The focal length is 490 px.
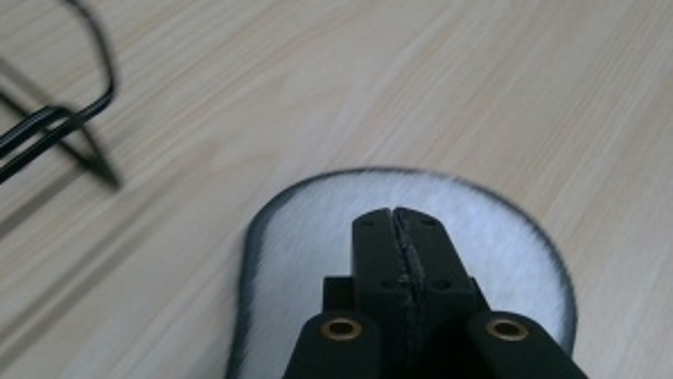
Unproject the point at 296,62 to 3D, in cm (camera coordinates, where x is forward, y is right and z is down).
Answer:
(20.4, -1.6, -5.2)

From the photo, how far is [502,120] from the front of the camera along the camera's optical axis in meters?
0.19

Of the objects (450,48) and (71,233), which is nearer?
(71,233)

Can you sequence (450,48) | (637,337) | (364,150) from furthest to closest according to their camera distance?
1. (450,48)
2. (364,150)
3. (637,337)

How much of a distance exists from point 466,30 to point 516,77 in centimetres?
3.2

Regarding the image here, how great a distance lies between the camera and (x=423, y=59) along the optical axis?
208mm

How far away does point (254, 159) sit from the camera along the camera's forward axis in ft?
0.58

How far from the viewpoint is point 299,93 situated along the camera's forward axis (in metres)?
0.20

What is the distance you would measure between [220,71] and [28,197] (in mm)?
83

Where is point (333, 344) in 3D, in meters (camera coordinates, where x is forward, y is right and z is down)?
(0.067, 0.000, 0.022)

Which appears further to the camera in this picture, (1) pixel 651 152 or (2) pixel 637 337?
(1) pixel 651 152

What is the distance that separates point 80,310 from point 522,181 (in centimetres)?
15.4

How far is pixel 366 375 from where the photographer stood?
2.38 inches

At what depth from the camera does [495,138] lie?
187 millimetres

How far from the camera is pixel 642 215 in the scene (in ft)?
0.56

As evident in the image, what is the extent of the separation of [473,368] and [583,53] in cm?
19.1

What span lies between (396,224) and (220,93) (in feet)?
0.37

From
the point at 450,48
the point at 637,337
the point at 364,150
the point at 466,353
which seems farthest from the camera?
the point at 450,48

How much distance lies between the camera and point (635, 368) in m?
0.14

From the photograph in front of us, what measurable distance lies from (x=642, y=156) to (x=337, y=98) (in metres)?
0.12

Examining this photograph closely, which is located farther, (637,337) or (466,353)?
(637,337)

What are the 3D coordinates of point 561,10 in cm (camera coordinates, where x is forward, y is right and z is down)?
(22.8, 10.4, -8.3)

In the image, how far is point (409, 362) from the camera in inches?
3.03
